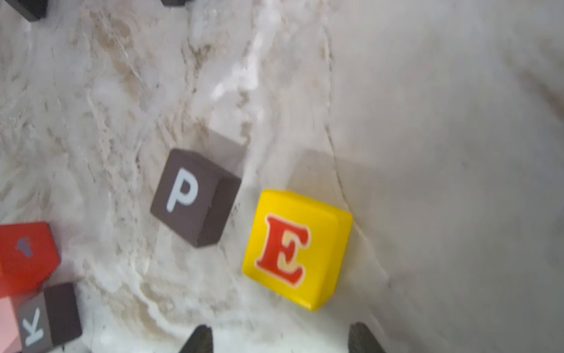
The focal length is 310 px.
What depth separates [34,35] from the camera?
0.708 feet

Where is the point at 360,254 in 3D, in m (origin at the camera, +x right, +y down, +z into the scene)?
(0.027, 0.025, 0.109)

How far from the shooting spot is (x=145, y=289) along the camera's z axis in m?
0.154

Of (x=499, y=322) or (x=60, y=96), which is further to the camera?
(x=60, y=96)

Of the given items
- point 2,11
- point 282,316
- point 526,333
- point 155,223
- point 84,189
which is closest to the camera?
point 526,333

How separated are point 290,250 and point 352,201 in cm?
2.9

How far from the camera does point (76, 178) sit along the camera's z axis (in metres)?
0.184

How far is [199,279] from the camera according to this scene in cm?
13.9

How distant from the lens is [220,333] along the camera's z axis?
13.3cm

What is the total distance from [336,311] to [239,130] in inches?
3.04

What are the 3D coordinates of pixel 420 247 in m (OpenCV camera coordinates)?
(0.044, 0.021, 0.100)

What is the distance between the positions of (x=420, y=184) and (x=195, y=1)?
5.09 inches

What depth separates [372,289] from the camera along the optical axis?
10.6 centimetres

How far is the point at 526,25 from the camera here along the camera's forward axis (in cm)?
9.0

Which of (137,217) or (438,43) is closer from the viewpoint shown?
(438,43)

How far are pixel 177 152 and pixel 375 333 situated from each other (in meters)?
0.099

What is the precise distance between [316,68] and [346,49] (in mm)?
13

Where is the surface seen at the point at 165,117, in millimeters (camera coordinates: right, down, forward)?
(-59, -28, 154)

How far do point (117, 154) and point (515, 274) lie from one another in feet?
0.590

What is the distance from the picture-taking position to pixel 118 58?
0.173 metres

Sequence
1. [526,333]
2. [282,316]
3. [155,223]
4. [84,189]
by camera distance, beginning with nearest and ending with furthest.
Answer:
[526,333]
[282,316]
[155,223]
[84,189]

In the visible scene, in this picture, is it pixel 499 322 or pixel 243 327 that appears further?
pixel 243 327

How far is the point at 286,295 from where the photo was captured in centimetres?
9.9
